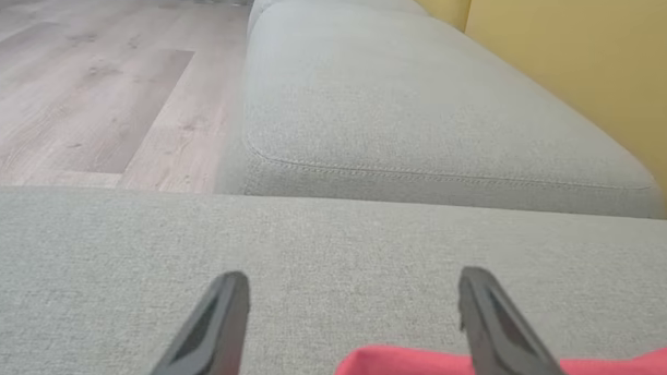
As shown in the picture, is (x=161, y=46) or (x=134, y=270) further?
(x=161, y=46)

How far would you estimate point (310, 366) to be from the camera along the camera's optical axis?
24.9 cm

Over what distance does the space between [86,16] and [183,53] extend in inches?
30.97

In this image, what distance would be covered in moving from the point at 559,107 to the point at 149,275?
2.430 ft

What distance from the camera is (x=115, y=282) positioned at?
11.81 inches

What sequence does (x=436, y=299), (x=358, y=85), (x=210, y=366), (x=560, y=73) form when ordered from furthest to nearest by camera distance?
(x=560, y=73) → (x=358, y=85) → (x=436, y=299) → (x=210, y=366)

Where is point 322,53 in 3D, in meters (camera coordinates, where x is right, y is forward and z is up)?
(-0.017, 0.913, 0.221)

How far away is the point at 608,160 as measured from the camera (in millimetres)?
669

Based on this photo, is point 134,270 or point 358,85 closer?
point 134,270

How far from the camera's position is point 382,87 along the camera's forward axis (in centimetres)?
75.1

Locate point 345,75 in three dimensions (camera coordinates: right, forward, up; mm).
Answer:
(18, 795, 161)

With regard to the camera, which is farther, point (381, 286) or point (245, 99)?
point (245, 99)

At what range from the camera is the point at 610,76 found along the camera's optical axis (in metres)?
0.867

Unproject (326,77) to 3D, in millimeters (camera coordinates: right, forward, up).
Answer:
(-8, 785, 156)

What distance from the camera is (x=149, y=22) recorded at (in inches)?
108.76

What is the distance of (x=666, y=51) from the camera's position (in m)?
0.748

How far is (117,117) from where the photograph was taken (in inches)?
61.30

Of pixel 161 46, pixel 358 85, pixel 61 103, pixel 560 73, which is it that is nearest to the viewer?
pixel 358 85

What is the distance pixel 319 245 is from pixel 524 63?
3.224 feet

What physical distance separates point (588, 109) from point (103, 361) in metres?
0.890

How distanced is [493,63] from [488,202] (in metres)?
0.537

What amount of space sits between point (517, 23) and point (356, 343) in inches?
44.99

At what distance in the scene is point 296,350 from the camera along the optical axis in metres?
0.258
